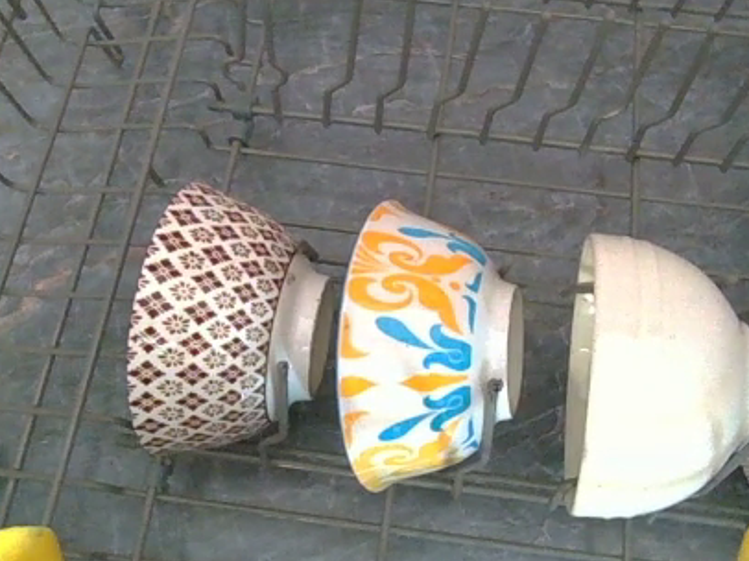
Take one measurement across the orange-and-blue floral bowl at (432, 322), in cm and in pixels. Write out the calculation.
Real size ~ 9.9 cm
Opposite edges: (430, 220), (430, 471)
Size in pixels = 471 - 220 = 251 px
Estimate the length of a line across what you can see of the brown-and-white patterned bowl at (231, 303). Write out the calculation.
Real size ~ 9.9 cm
Opposite edges: (208, 447), (252, 208)
Size in pixels = sqrt((252 - 208)**2 + (447 - 208)**2) = 243 px
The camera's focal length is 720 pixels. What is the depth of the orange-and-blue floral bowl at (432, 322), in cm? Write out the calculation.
Distance from the camera = focal length * real size / size in pixels = 720 * 9.9 / 251 = 28.4 cm
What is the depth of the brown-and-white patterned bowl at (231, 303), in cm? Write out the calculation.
Distance from the camera = focal length * real size / size in pixels = 720 * 9.9 / 243 = 29.3 cm
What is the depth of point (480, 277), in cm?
27.7
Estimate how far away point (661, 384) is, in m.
0.243
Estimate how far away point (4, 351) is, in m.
0.388
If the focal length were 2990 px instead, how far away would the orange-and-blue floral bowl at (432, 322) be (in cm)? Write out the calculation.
Distance from the camera = focal length * real size / size in pixels = 2990 * 9.9 / 251 = 117.9 cm
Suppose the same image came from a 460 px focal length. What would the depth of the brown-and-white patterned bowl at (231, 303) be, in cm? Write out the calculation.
Distance from the camera = focal length * real size / size in pixels = 460 * 9.9 / 243 = 18.7 cm
